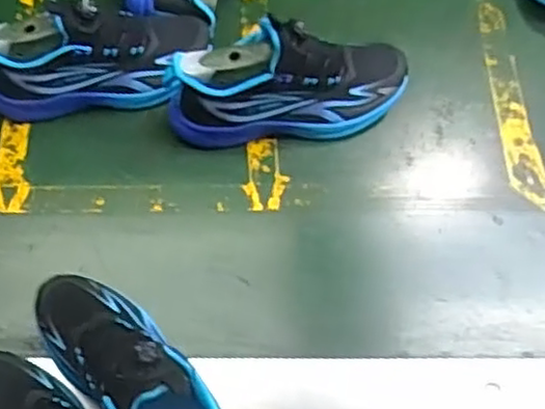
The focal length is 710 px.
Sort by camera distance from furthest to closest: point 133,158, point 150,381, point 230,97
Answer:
point 133,158
point 230,97
point 150,381

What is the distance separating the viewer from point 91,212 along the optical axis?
790 mm

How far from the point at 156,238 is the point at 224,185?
0.347ft

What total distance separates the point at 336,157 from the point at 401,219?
0.351 feet

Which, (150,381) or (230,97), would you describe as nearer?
(150,381)

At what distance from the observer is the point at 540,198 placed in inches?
34.63

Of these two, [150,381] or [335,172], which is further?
[335,172]

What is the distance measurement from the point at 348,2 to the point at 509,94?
0.23 meters

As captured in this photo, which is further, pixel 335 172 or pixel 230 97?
pixel 335 172

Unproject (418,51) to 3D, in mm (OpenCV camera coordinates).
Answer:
(176, -192, 956)

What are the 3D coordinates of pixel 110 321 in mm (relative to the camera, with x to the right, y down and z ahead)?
(-151, 108, 638)

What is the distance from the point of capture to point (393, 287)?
32.95 inches

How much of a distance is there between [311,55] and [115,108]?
0.24 meters

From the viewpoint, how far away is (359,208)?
2.823 feet

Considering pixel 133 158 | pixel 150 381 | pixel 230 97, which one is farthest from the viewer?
pixel 133 158

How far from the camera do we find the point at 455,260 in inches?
32.92

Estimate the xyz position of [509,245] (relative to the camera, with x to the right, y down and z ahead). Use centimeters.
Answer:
(25.1, 4.6, 84.7)

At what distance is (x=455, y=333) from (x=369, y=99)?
0.903 ft

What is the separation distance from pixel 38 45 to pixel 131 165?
19.0 cm

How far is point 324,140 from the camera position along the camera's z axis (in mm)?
890

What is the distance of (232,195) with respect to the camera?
83.2 cm

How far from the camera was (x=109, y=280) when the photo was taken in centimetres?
77.5

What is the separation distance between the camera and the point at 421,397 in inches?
29.78
